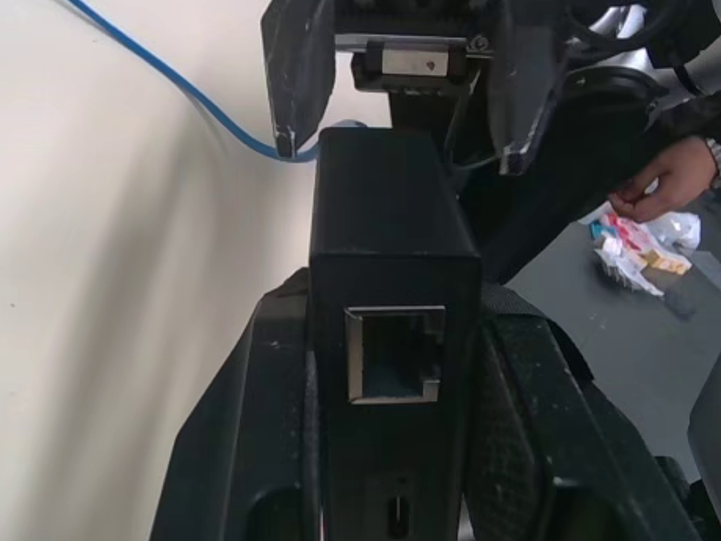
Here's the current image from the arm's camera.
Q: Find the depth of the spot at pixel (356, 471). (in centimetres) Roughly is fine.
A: Around 8 centimetres.
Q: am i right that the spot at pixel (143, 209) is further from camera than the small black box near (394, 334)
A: Yes.
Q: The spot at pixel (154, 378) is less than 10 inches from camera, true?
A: Yes.
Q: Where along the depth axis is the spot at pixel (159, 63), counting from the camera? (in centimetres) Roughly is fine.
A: Around 35 centimetres.
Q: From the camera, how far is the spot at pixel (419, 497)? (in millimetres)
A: Around 83 millimetres.
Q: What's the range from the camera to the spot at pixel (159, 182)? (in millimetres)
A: Around 281 millimetres.
